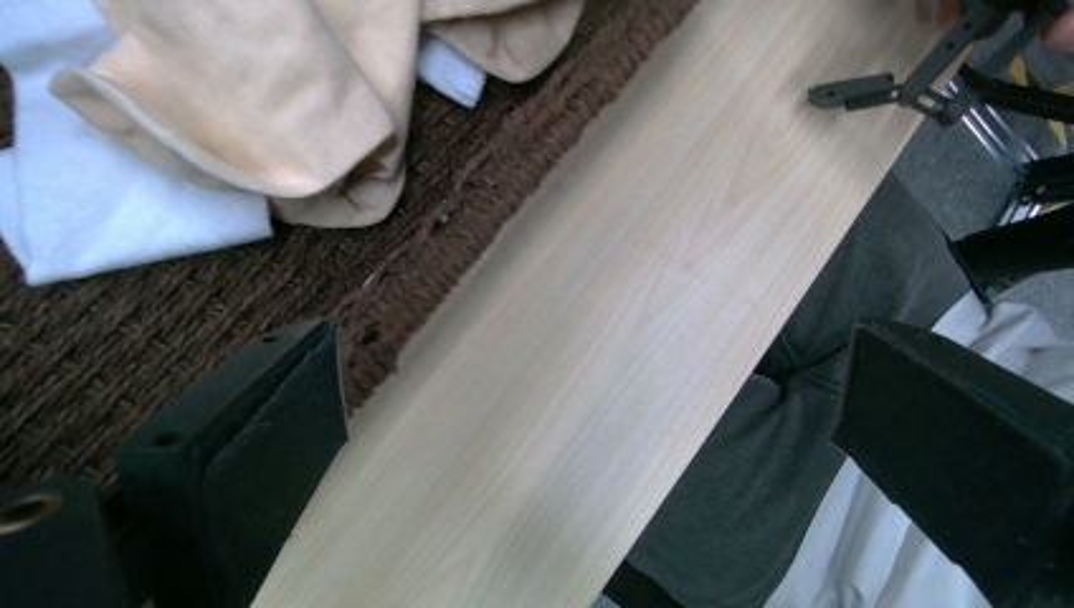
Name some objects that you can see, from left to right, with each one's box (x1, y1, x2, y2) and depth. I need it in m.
brown woven mat: [0, 0, 697, 489]; 0.208 m
white cloth: [0, 0, 271, 286]; 0.195 m
beige cloth: [53, 0, 583, 228]; 0.185 m
white cloth: [418, 35, 486, 109]; 0.234 m
white cloth: [768, 294, 1074, 608]; 0.386 m

